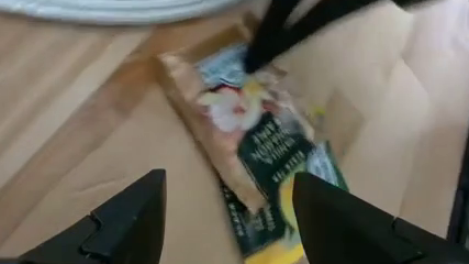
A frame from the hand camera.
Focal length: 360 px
1. How far is the green packet at 266,233 from the end of the gripper fingers, in cm? Roughly is fine.
Something like 6 centimeters.
